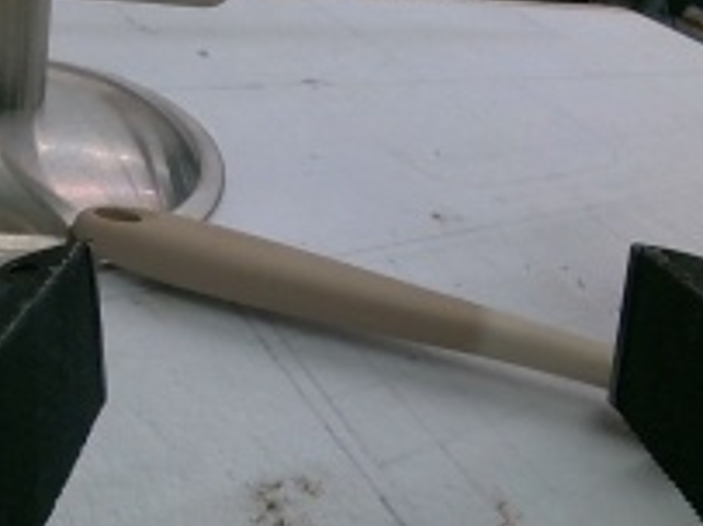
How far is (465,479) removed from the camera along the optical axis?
195 millimetres

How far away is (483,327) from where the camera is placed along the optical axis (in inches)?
8.62

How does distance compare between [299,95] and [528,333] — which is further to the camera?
[299,95]

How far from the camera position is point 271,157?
1.001 feet

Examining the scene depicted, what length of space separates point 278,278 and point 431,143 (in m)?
0.170

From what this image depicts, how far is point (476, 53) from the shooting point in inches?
19.81

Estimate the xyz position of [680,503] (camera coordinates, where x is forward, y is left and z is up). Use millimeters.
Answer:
(211, -88, -65)

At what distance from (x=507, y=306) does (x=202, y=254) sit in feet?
0.367

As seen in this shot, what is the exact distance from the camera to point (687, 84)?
58.7 cm

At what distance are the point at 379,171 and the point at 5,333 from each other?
0.260m

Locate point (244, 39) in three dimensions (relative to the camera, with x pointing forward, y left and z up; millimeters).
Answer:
(406, 59, 122)

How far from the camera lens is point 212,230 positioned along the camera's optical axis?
0.707ft

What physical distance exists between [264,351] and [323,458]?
1.52 inches

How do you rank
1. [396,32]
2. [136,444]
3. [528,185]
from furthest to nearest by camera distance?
[396,32] → [528,185] → [136,444]

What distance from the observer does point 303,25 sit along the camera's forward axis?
45.0cm

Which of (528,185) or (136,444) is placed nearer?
(136,444)

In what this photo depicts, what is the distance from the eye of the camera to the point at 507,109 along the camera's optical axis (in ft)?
1.415

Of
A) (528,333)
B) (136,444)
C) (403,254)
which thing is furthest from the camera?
(403,254)

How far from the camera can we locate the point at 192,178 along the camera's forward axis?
0.270m

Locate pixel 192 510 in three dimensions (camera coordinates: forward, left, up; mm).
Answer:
(163, 35, -54)

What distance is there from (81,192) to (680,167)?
0.328 meters

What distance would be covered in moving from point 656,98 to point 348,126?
0.283 metres

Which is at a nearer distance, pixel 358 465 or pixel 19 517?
pixel 19 517
